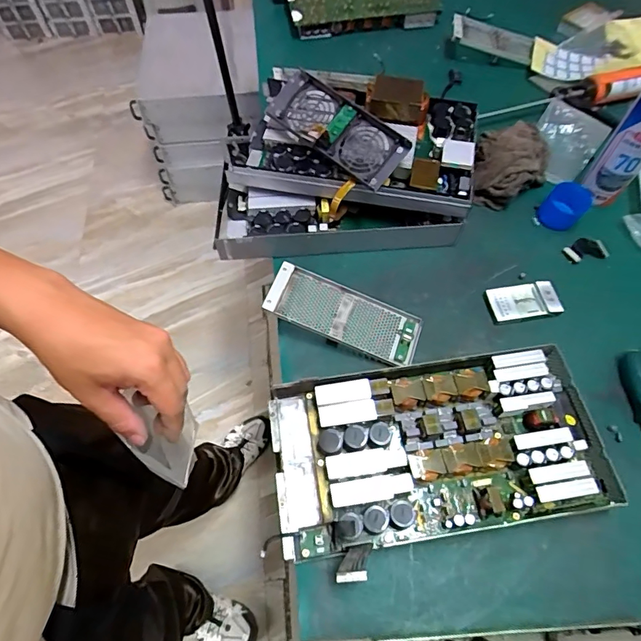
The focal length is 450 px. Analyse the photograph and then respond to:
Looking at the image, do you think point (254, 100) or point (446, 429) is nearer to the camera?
point (446, 429)

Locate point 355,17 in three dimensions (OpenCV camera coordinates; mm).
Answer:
(82, -704, 1042)

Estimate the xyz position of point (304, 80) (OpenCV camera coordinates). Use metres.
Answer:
(-0.025, -0.385, 0.719)

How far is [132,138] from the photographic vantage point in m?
1.902

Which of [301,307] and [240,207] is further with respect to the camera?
[240,207]

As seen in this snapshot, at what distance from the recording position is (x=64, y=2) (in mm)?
2151

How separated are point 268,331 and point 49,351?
3.913 ft

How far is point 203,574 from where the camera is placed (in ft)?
3.805

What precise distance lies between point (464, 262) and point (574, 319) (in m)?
0.180

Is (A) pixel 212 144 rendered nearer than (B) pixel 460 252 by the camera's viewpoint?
No

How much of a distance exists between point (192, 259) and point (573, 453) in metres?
1.386

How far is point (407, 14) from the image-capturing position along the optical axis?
3.351 ft

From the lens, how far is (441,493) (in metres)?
0.547

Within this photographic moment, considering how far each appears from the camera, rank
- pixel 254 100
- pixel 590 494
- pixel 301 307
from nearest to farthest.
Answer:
1. pixel 590 494
2. pixel 301 307
3. pixel 254 100

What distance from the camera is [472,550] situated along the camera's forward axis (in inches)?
20.47

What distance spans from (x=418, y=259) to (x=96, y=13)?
2.382 meters

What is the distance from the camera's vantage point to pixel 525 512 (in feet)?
1.704

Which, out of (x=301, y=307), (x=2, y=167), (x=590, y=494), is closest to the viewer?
(x=590, y=494)

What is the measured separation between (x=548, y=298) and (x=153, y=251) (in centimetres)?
142.0

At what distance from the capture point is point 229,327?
1512 millimetres

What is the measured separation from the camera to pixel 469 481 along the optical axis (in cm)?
55.2

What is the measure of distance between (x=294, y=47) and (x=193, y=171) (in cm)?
69.3

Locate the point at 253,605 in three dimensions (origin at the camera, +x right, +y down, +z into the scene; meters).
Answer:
(-0.168, 0.711, 1.119)
